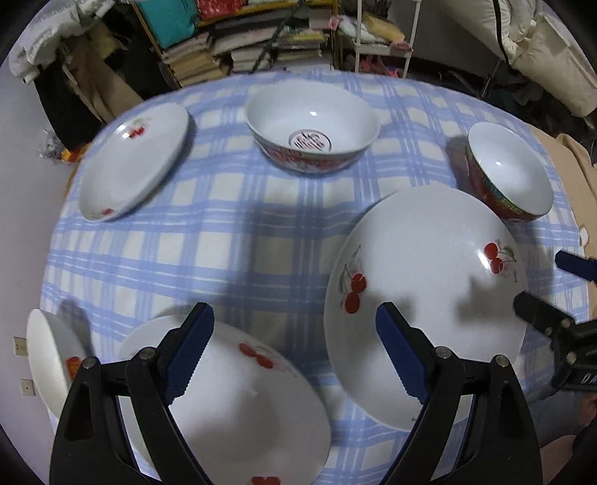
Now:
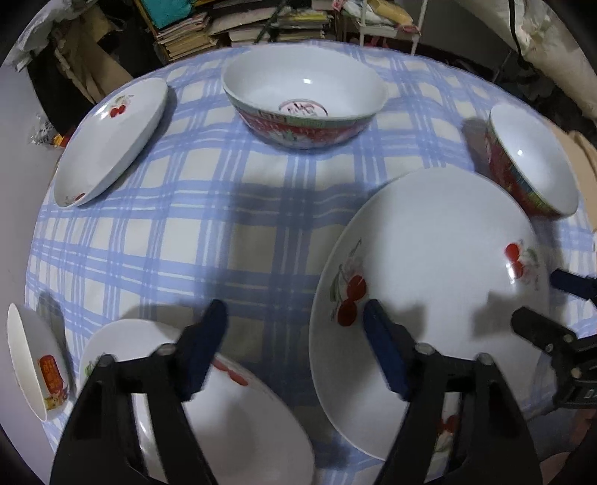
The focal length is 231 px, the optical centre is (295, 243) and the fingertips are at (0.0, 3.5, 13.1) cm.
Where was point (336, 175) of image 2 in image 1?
[339, 196]
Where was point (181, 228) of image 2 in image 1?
[214, 240]
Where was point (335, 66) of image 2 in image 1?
[336, 100]
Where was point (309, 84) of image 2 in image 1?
[314, 116]
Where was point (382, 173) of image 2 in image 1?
[376, 192]
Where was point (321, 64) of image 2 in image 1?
[324, 98]
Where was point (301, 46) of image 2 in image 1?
[307, 82]
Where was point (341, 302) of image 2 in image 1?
[347, 294]
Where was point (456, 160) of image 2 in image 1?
[440, 177]
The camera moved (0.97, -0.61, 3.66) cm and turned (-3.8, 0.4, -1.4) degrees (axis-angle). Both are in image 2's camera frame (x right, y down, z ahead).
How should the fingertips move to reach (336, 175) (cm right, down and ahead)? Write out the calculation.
Same point in image 1: (339, 196)
Lens distortion: small
Without the rotation = (339, 196) rotated by (3.8, -0.4, 1.4) degrees = (339, 181)
Shift in y = 181 - 175 = 6 px, too small to triangulate
Depth ≈ 15.0 cm
Right of the camera ≈ 2.8 cm
Down from the camera ≈ -4.6 cm
Offset = (right, down, depth) - fingertips = (2.8, -4.6, 15.0) - (0.0, 3.5, 13.1) = (2.8, -8.1, 1.9) cm
Is that point where the fingertips would close? no
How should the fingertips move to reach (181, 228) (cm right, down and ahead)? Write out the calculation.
Same point in image 1: (214, 240)
Lens distortion: too large to triangulate
Depth ≈ 14.5 cm
Right of the camera ≈ -7.8 cm
Down from the camera ≈ -1.0 cm
Offset = (right, down, depth) - fingertips = (-7.8, -1.0, 14.5) - (0.0, 3.5, 13.1) = (-7.8, -4.5, 1.4) cm
Is that point where the fingertips would close? no
